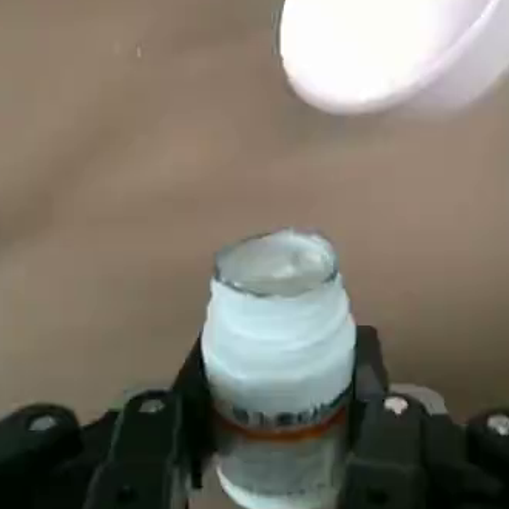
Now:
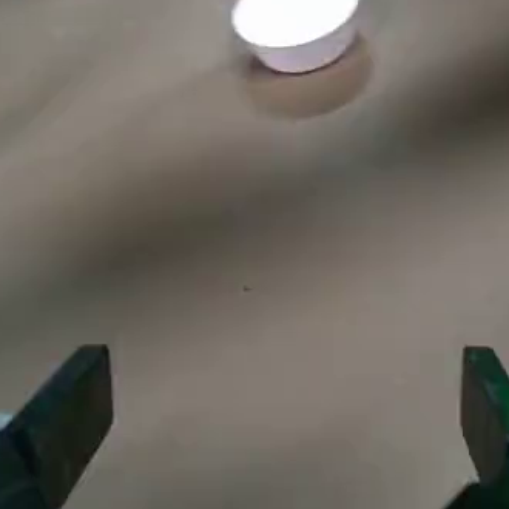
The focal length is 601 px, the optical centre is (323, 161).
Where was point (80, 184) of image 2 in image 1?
[124, 317]
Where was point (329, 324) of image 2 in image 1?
out of view
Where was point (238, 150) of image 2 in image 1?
hidden
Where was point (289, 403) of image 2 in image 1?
out of view
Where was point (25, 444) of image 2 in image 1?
on the gripper
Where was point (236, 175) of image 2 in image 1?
hidden
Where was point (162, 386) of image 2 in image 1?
out of view
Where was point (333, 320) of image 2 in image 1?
out of view
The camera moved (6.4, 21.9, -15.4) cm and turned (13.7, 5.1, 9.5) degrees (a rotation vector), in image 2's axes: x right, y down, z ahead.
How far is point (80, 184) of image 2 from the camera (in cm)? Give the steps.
Same point in image 1: (124, 317)
Lens distortion: small
With the camera's turn undone = (124, 317) rotated by (-13.7, -5.1, -9.5) degrees = (83, 534)
Disparity in y = 534 - 184 = 350 px
Pixels from centre = 534 - 161 = 373 px
Depth = (focal length * move down - pixels from centre * move ahead) / disparity = (601 * 21.9 - 373 * (-15.4)) / 350 = (13161.9 - (-5744.2)) / 350 = 18906.1 / 350 = 54.0 cm
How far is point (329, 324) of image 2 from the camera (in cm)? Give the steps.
Same point in image 1: out of view, so can't triangulate
Depth by eye ~ 40.5 cm
